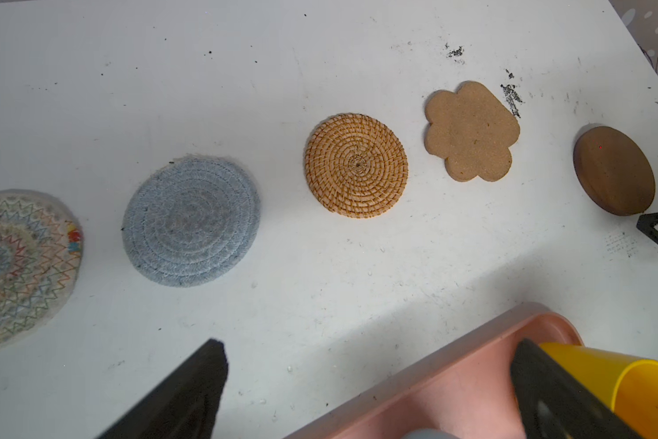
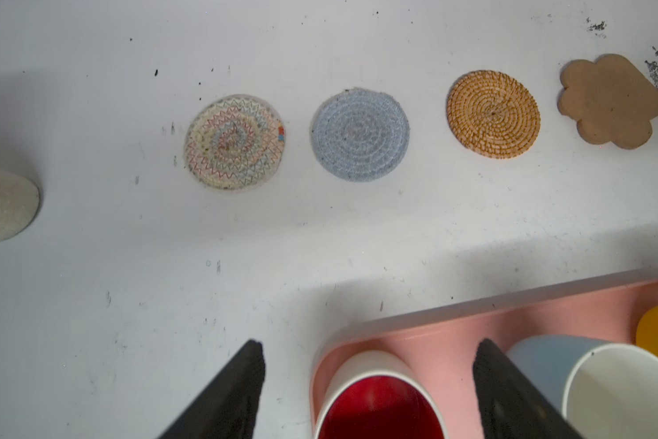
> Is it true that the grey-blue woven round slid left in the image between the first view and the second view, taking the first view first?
no
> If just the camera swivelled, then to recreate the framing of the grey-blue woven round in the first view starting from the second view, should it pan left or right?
right
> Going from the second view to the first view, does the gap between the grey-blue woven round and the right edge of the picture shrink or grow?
grow
